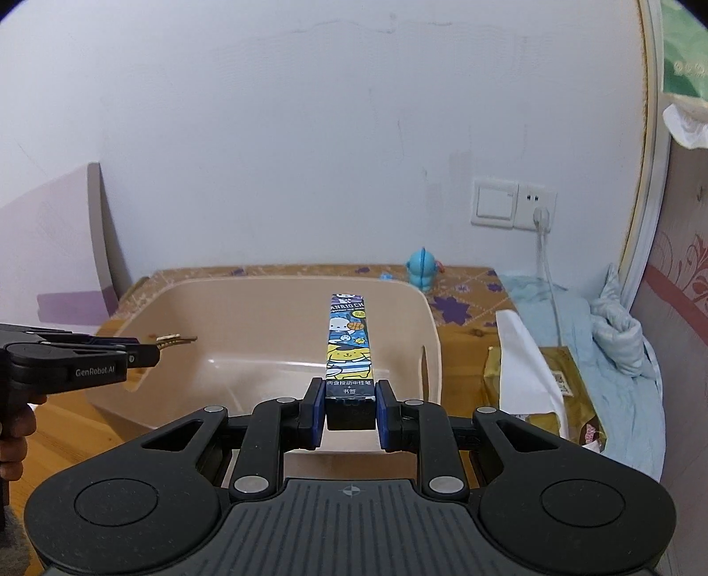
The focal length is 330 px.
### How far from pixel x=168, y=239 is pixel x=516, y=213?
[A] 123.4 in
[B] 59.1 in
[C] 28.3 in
C

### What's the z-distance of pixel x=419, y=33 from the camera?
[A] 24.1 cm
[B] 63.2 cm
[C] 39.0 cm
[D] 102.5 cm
C

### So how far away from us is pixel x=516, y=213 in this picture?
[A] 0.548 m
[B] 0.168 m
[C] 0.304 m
A

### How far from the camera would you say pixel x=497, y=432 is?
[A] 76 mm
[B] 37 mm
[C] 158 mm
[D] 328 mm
A

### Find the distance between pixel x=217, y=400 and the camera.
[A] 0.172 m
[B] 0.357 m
B

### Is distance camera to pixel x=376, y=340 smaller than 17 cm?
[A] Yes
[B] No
B

